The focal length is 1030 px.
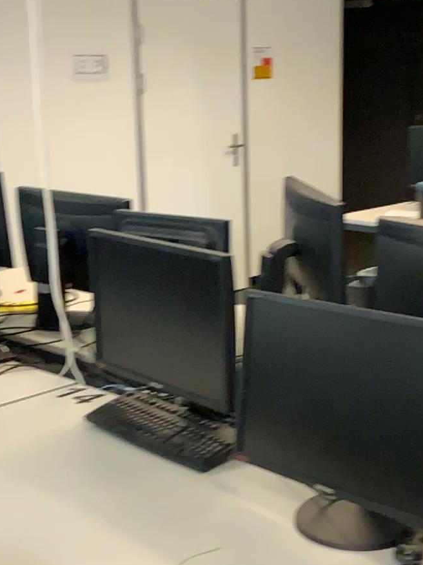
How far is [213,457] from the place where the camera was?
232cm

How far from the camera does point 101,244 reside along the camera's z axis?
8.25ft

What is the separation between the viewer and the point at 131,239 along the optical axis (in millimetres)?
2448

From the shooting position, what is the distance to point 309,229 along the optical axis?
2.95m

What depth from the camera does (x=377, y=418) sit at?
1.85 metres

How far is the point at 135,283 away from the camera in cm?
244

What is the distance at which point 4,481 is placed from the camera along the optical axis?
7.41 feet

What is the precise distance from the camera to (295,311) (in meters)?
2.01
